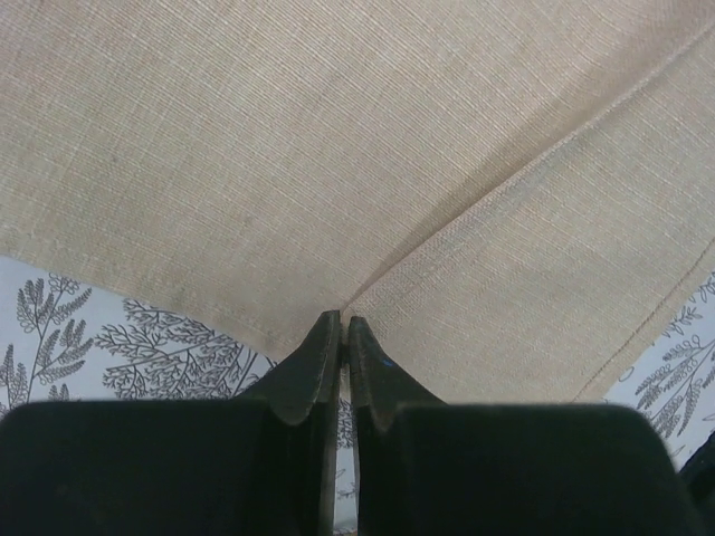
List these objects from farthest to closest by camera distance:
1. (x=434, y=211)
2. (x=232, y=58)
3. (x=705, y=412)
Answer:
(x=705, y=412), (x=434, y=211), (x=232, y=58)

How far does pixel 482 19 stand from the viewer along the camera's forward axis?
134 mm

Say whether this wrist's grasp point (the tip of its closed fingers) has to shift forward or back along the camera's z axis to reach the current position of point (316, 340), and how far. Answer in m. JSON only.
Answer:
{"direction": "back", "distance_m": 0.035}

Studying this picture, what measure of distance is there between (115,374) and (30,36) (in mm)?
108

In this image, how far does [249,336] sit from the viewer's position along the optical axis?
0.16m

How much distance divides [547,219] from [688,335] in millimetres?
87

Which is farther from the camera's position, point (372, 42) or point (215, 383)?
point (215, 383)

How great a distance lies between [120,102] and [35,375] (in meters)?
0.10

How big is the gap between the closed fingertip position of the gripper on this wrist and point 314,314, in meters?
0.01

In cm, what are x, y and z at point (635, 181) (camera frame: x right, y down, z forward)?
(10.5, -3.3, 15.9)

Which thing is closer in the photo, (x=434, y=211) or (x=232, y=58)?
(x=232, y=58)

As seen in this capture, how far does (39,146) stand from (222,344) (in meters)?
0.08

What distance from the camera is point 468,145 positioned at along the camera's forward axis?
0.15 metres

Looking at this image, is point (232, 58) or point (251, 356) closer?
point (232, 58)

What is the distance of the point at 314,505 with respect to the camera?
6.4 cm

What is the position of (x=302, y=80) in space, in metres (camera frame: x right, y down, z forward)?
(-0.014, -0.059, 0.134)

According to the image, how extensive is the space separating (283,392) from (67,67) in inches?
4.56

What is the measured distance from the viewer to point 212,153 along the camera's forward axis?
137 millimetres

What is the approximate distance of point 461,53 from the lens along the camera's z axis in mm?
137

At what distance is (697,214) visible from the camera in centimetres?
16.7

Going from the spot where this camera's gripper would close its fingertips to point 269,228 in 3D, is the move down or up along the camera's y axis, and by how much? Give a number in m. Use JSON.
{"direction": "up", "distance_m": 0.033}

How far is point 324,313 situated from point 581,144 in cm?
10.6

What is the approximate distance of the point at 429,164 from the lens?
0.478ft

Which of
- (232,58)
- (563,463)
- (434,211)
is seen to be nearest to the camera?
(563,463)

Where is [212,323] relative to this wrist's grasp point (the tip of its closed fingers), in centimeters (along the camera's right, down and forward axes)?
(-4.7, 0.0, 0.5)

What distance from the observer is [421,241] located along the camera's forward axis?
15.4 cm

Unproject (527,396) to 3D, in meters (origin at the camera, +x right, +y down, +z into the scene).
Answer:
(0.075, 0.052, 0.182)
